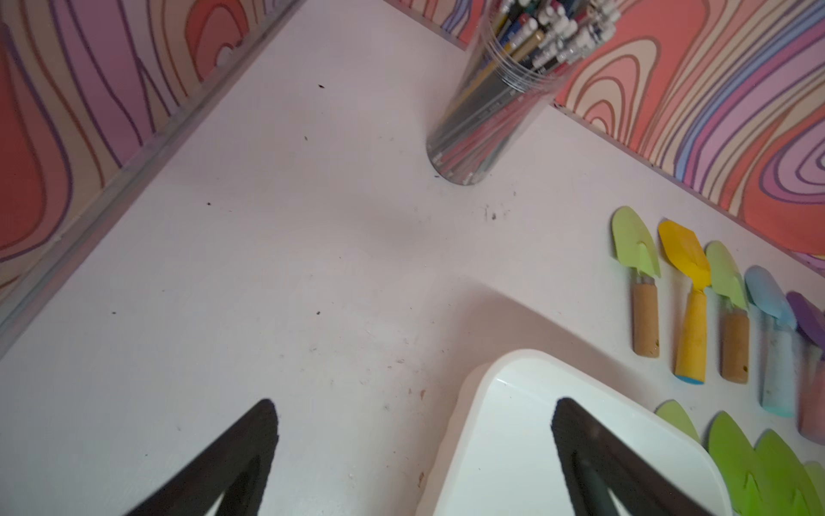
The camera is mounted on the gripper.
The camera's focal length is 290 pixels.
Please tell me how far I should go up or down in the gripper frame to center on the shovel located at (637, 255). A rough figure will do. down by 75 millimetres
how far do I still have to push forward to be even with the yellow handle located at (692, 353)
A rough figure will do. roughly 184 millimetres
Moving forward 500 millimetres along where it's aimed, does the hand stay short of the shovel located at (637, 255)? no
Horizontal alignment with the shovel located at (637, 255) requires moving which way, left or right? right
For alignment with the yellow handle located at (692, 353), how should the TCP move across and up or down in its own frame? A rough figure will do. right by 322 millimetres / down by 157 millimetres
